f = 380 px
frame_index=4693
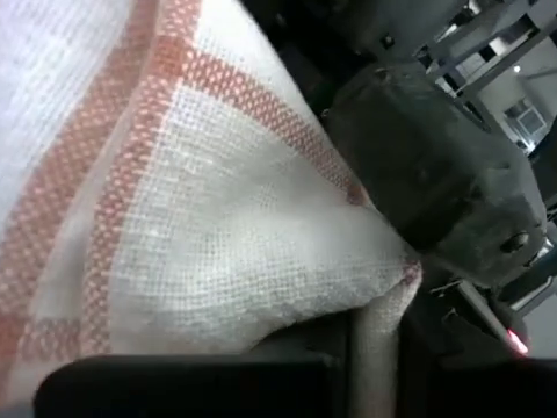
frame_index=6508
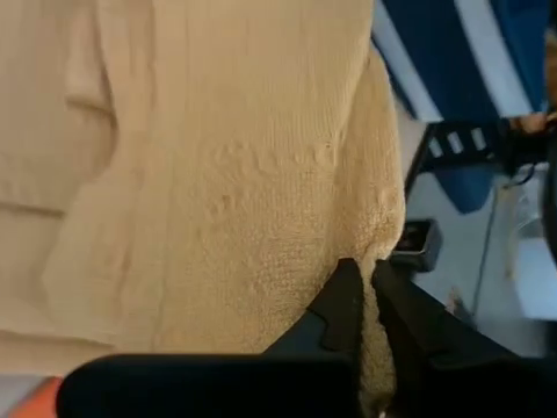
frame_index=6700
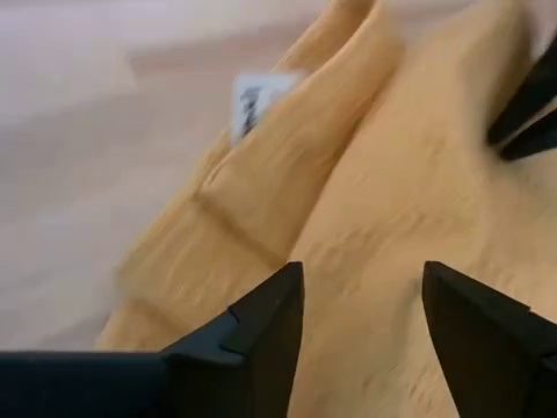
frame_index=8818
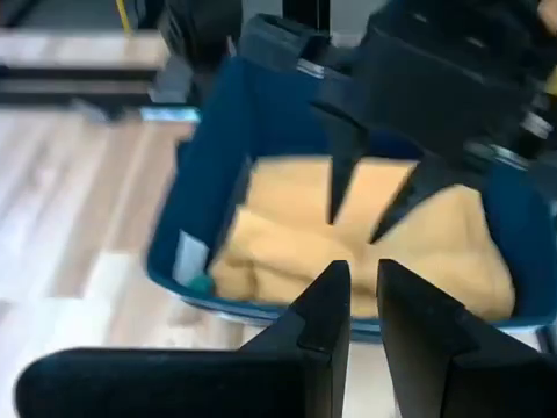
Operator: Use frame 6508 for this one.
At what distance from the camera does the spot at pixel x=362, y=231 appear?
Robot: 105 millimeters.
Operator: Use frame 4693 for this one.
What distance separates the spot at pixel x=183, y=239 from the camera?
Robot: Estimated at 71 millimeters.
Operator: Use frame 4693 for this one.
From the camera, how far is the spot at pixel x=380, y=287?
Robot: I'd say 70 millimeters.
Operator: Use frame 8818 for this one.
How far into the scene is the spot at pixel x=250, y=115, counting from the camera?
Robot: Roughly 427 millimeters.
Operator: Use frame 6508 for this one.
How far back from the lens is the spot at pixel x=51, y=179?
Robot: It's 181 millimeters away.
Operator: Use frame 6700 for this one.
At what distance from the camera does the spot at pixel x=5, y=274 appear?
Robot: Maybe 137 millimeters.
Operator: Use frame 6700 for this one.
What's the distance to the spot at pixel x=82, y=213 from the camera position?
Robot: Roughly 149 millimeters from the viewpoint.
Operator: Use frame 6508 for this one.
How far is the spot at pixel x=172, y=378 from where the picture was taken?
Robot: About 36 millimeters from the camera.
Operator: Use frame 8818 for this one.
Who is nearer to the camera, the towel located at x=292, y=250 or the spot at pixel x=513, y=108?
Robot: The nearer one is the spot at pixel x=513, y=108.
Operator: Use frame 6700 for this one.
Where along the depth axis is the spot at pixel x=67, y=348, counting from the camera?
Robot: Around 139 millimeters.
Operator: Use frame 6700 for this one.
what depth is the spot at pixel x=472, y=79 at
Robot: Looks like 171 millimeters.
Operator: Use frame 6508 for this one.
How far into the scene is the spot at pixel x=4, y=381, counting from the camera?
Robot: Depth: 162 millimeters.
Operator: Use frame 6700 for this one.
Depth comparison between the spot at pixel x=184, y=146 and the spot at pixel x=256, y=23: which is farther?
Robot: That would be the spot at pixel x=256, y=23.
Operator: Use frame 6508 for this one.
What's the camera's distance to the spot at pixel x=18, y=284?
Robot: About 169 millimeters from the camera.
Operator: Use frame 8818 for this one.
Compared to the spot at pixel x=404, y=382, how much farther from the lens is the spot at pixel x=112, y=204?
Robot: Looks like 383 millimeters.
